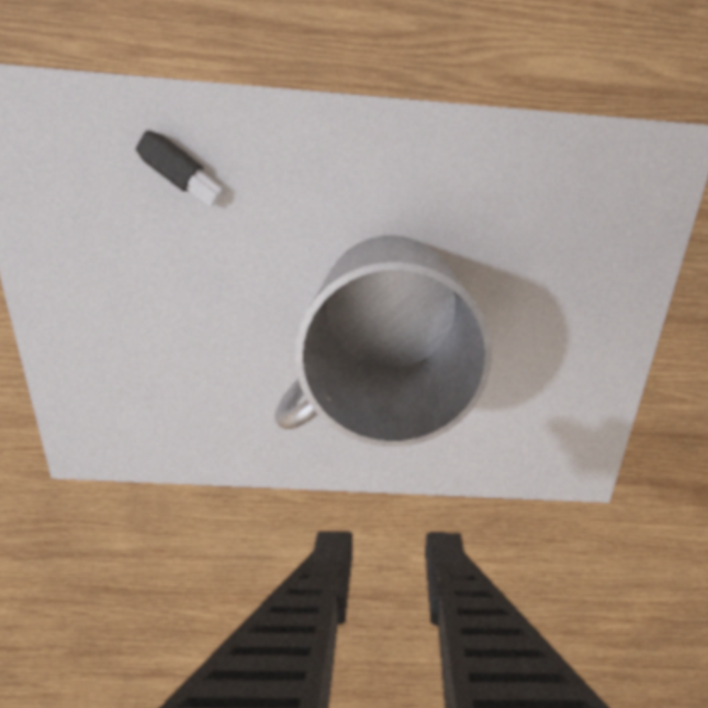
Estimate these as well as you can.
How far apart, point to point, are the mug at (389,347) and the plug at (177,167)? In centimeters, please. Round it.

Close to 16 cm.

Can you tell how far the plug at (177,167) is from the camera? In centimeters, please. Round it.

About 27 cm.

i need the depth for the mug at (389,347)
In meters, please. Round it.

I'd estimate 0.31 m.

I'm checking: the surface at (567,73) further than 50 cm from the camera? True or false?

False

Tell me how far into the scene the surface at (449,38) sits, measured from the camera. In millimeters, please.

I'd say 256 mm.

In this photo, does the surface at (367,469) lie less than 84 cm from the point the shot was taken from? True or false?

True

